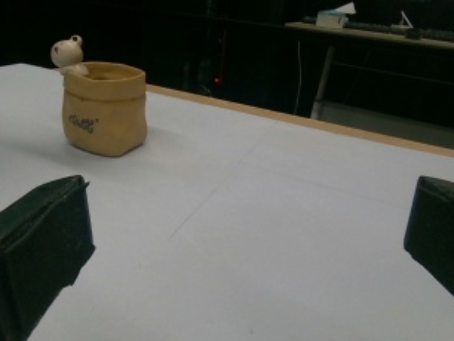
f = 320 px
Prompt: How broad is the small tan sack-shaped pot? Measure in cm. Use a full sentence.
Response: The span of the small tan sack-shaped pot from edge to edge is 7.9 cm.

